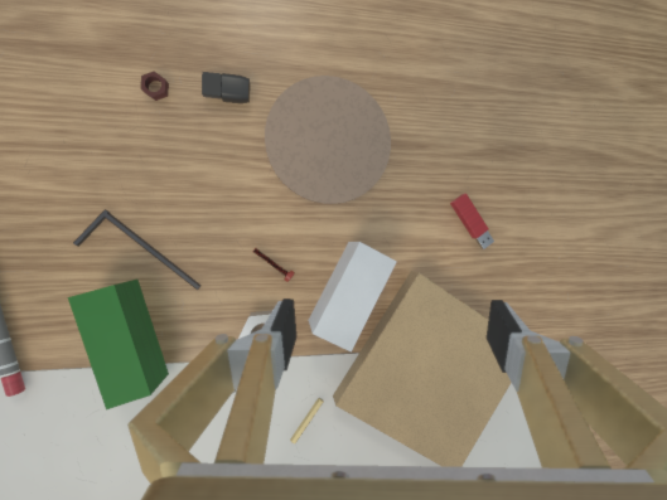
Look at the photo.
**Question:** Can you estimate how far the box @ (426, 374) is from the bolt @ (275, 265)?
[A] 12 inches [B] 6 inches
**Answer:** B

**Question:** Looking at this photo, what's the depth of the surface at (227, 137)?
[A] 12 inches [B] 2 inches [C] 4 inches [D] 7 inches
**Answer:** A

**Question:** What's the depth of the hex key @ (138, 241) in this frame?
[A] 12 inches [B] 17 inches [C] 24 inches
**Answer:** A

